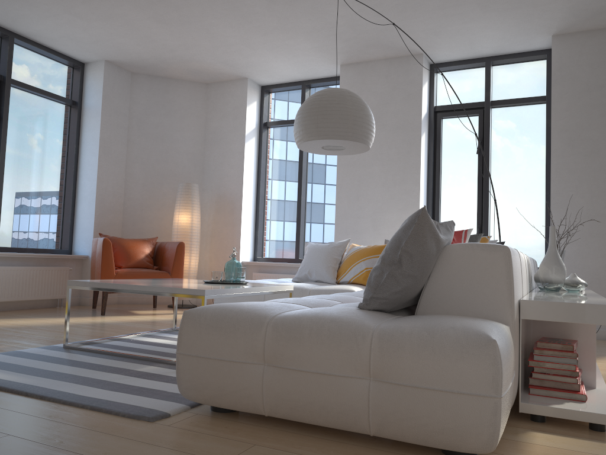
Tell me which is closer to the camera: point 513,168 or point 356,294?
point 356,294

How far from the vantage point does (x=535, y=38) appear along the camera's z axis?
5.40m

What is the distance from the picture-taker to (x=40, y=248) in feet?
20.3

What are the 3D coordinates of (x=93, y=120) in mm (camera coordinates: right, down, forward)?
(-2568, -1311, 6443)

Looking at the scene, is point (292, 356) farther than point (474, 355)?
Yes

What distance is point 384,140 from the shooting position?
6.00 m

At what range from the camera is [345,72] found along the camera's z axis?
6275 mm

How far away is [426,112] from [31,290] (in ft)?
15.7

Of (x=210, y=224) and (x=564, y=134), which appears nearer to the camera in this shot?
(x=564, y=134)

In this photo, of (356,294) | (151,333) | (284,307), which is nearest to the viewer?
(284,307)

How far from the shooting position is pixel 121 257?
18.8 feet

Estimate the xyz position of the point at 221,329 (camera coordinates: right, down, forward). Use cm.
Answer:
(-32, 39, 204)

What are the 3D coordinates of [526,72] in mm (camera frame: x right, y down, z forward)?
(2480, -1718, 5827)

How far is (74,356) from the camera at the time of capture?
309cm

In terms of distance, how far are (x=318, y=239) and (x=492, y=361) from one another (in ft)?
17.0

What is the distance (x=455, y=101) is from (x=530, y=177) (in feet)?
4.05

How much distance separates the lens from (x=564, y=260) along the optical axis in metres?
5.11

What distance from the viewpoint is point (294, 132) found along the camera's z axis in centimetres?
381

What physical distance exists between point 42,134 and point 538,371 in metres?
5.92

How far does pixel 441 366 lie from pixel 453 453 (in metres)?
0.31

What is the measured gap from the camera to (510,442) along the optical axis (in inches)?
74.4

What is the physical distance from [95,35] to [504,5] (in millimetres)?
4202

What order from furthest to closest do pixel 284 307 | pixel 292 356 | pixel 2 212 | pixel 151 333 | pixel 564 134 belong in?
pixel 2 212 → pixel 564 134 → pixel 151 333 → pixel 284 307 → pixel 292 356
